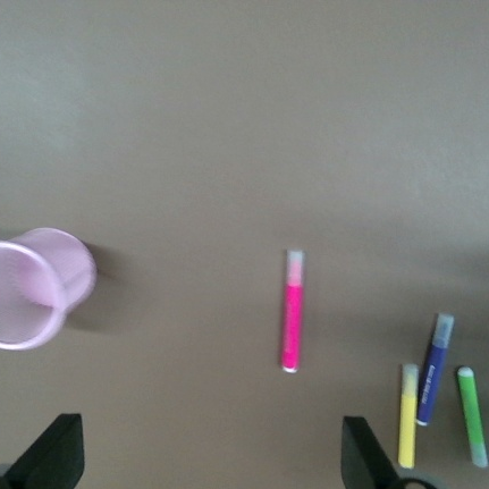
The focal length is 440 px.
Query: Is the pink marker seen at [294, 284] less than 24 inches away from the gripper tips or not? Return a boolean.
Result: true
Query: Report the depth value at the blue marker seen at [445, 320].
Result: about 18.6 inches
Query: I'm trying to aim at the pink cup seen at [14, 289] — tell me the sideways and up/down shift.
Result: 8.4 inches left, then 1.0 inches up
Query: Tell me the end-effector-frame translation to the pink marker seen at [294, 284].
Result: 2.6 inches right, then 1.2 inches up, then 11.5 inches forward
